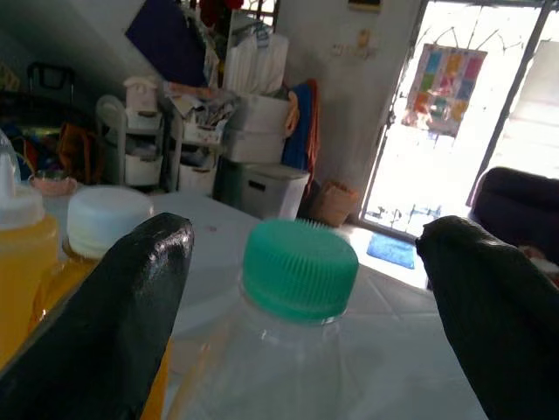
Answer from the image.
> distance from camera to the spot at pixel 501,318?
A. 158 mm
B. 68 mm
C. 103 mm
B.
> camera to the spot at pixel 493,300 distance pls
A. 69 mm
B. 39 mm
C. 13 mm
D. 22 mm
A.
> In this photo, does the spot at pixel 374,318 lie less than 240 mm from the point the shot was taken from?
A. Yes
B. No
B.
